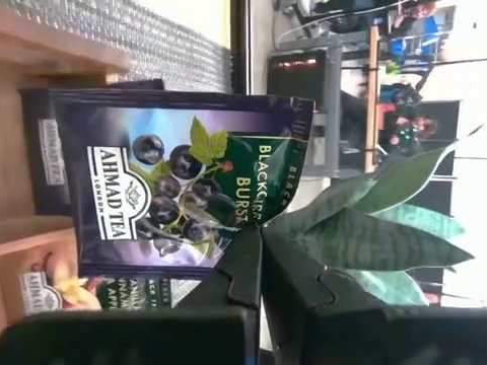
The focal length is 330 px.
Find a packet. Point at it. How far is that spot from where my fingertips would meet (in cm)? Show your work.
Where the fingertips would meet: pixel (264, 239), depth ~ 10.9 cm
Packet: pixel (184, 158), depth ~ 10.1 cm
Forward = object depth - fingertip depth = 10.1 - 10.9 = -0.8 cm
Right of the fingertips ~ -2.5 cm
Down from the fingertips ~ -2.6 cm
Straight-line distance = sqrt(forward**2 + right**2 + down**2) = sqrt((-0.8)**2 + (-2.5)**2 + (-2.6)**2) = 3.7 cm
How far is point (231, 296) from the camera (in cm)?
6.2
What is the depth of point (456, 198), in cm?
315.7
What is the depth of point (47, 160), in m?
0.167
